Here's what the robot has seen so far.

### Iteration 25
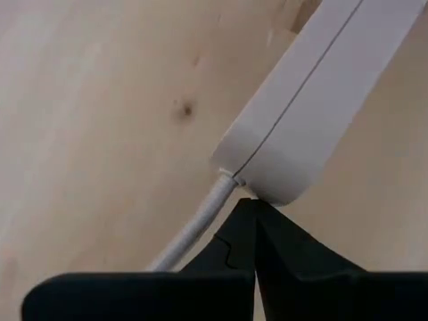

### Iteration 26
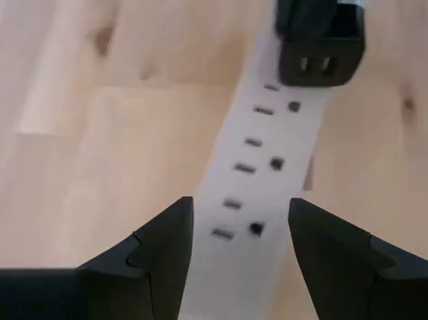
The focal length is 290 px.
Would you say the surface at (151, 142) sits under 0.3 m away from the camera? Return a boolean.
True
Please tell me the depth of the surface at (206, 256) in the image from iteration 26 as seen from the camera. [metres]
From where the picture was taken, the surface at (206, 256) in the image from iteration 26 is about 0.134 m away.
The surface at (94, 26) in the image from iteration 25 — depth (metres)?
The distance from the camera to the surface at (94, 26) in the image from iteration 25 is 0.135 m.
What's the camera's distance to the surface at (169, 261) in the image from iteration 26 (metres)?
Seen from the camera, the surface at (169, 261) in the image from iteration 26 lies at a depth of 0.070 m.
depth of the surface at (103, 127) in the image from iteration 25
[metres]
From the lens, the surface at (103, 127) in the image from iteration 25 is about 0.127 m away.
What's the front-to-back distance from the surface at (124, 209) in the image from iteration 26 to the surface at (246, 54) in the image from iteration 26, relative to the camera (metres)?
The depth gap between the surface at (124, 209) in the image from iteration 26 and the farther surface at (246, 54) in the image from iteration 26 is 0.025 m.
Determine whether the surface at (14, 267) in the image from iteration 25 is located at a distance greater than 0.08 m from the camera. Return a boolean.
True
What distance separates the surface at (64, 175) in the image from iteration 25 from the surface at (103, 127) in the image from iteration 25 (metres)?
The direct distance between the surface at (64, 175) in the image from iteration 25 and the surface at (103, 127) in the image from iteration 25 works out to 0.026 m.
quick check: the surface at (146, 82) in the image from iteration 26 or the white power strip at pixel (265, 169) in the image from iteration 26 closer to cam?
When the surface at (146, 82) in the image from iteration 26 and the white power strip at pixel (265, 169) in the image from iteration 26 are compared by distance to the camera, the closer is the white power strip at pixel (265, 169) in the image from iteration 26.
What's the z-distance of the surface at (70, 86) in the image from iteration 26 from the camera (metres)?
The camera sees the surface at (70, 86) in the image from iteration 26 at a depth of 0.172 m.
